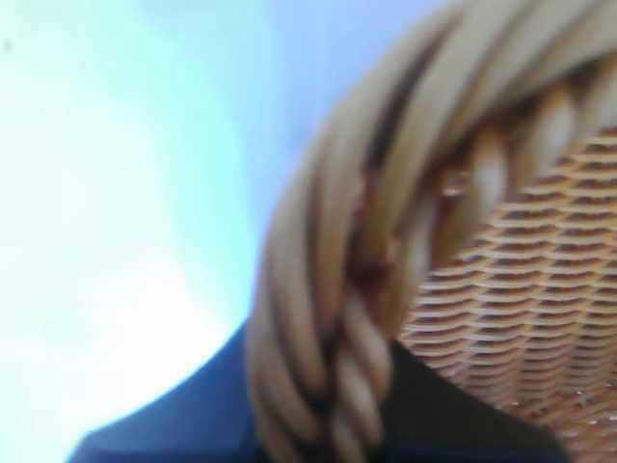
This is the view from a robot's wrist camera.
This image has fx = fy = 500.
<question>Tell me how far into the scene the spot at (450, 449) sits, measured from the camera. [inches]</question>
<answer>2.1 in.</answer>
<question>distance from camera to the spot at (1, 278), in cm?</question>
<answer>14.0 cm.</answer>
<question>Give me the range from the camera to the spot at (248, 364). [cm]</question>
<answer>8.3 cm.</answer>
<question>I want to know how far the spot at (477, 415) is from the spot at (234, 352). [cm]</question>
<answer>4.2 cm.</answer>
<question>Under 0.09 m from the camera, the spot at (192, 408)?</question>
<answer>Yes.</answer>
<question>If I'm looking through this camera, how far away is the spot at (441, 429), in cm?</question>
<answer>5.9 cm.</answer>
